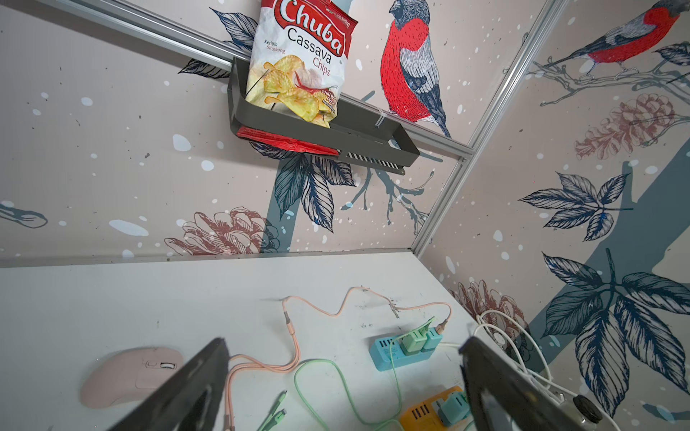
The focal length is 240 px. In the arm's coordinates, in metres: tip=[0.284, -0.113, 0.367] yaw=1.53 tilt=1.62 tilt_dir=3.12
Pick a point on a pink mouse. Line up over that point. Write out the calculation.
Pink mouse: at (126, 376)
Going straight down, the gripper lands: below the image
Gap right in the image ≈ -0.188 m
Gap up in the image ≈ 0.142 m
Image right, in the arm's axes = (cos(yaw), sin(yaw)) = (cos(1.53), sin(1.53)) = (0.041, 0.999)
Image up, in the arm's axes = (-sin(yaw), cos(yaw)) = (-0.999, 0.041)
Move = gap right * image right + gap up * image up = -0.188 * (0.041, 0.999) + 0.142 * (-0.999, 0.041) = (-0.150, -0.182) m
Goal = tip + move = (0.284, -0.113) + (-0.150, -0.182) = (0.134, -0.295) m
Length of the move = sqrt((-0.150)^2 + (-0.182)^2) = 0.236 m
Lined up before moving (within 0.02 m)? 0.236 >= 0.02, so no
